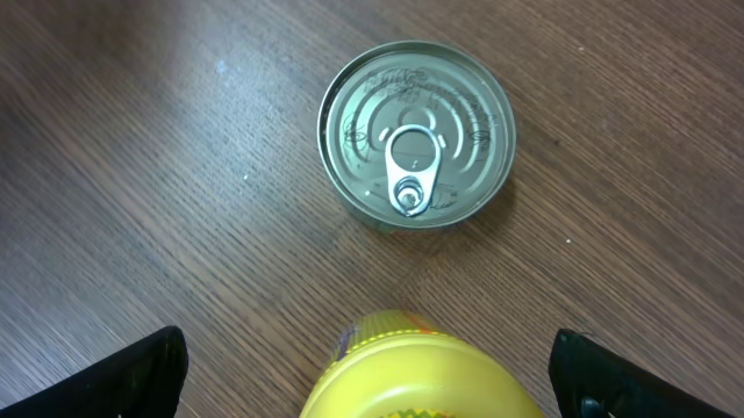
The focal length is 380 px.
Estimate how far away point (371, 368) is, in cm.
7.6
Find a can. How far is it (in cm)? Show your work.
Position in the image: (416, 134)
Edges: (317, 135), (515, 135)
Size in pixels = 515 - 317 = 198 px
Physical size ≈ 7.6 cm
Depth = focal length × physical size / size in pixels = 380 × 7.6 / 198 = 14.6 cm
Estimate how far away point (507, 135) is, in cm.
14.4
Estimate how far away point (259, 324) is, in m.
0.160
